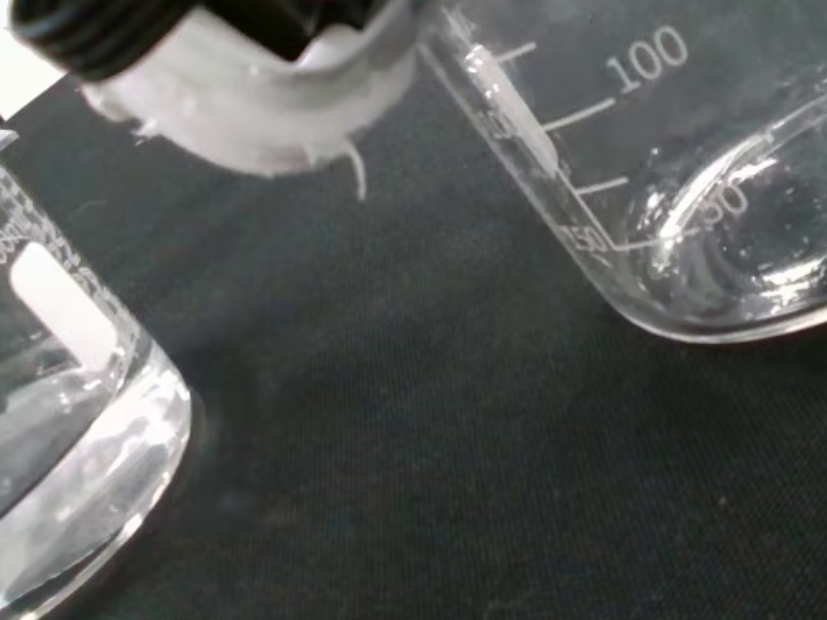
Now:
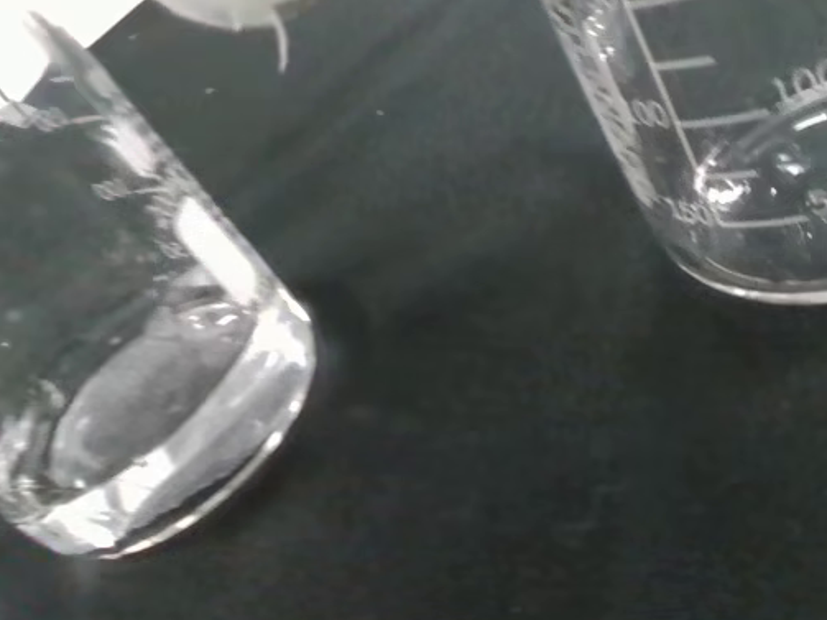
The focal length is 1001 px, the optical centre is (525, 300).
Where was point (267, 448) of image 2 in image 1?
[123, 538]
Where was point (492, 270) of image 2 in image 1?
[401, 332]
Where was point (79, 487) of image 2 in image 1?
out of view
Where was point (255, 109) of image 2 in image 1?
[182, 161]
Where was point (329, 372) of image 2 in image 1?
[204, 449]
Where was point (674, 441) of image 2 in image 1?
[587, 543]
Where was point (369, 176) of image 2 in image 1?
[285, 229]
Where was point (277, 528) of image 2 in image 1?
out of view
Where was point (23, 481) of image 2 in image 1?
out of view
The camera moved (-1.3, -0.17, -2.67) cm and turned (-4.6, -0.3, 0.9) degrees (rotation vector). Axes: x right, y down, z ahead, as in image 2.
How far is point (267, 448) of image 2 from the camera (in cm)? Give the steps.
Same point in image 1: (123, 538)
Lens distortion: small
With the camera's turn undone = (123, 538) rotated by (4.6, 0.3, -0.9) degrees = (138, 460)
Disparity in x = 138 - 267 = -129 px
Pixels from centre = 138 - 525 = -387 px
Depth = (focal length * move right - pixels from centre * move ahead) / disparity = (1001 * (-1.3) - (-387) * (-2.67)) / (-129) = (-1301.3 - 1033.29) / (-129) = -2334.59 / (-129) = 18.1 cm
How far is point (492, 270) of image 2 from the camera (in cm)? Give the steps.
Same point in image 1: (401, 332)
Lens distortion: small
With the camera's turn undone = (401, 332) rotated by (4.6, 0.3, -0.9) degrees = (406, 253)
Disparity in x = 406 - 492 = -86 px
Pixels from centre = 406 - 525 = -119 px
Depth = (focal length * move right - pixels from centre * move ahead) / disparity = (1001 * (-1.3) - (-119) * (-2.67)) / (-86) = (-1301.3 - 317.73) / (-86) = -1619.03 / (-86) = 18.8 cm
